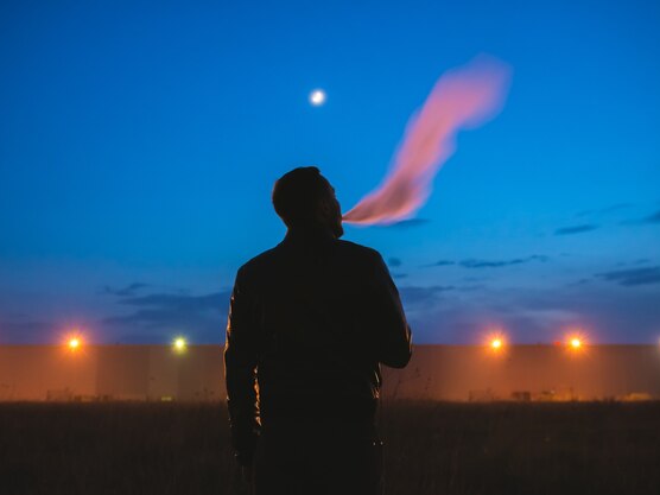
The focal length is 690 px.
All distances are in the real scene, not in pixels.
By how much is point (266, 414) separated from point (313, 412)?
0.21m

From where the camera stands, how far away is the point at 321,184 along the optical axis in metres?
2.59

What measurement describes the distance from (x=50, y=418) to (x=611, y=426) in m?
11.9

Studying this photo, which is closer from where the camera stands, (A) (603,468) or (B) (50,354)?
(A) (603,468)

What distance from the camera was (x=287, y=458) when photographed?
2409 mm

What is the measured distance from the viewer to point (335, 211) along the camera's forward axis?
2617 mm

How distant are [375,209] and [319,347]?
1.27 meters

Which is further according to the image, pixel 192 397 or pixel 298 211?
pixel 192 397

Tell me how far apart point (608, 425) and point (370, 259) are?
1452cm

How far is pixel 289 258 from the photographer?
2520 millimetres

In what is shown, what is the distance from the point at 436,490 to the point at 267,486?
4.44 metres

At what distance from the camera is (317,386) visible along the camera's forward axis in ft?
7.78

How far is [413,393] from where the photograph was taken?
31.3 m

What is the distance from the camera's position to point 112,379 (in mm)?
35684

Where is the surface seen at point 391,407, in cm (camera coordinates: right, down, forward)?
(115, 302, 1300)

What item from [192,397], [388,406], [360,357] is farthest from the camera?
[192,397]

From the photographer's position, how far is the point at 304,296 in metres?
2.42

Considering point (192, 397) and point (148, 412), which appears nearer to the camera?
point (148, 412)

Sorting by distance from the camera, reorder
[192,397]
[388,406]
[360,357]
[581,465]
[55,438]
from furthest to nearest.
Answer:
[192,397] > [388,406] > [55,438] > [581,465] > [360,357]

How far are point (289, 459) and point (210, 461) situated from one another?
6151 millimetres

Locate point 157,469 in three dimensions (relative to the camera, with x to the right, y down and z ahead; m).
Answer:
(-2.02, 2.59, 8.01)

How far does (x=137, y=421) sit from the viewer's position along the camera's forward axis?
44.3ft

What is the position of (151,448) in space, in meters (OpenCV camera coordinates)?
(-2.51, 2.81, 9.63)
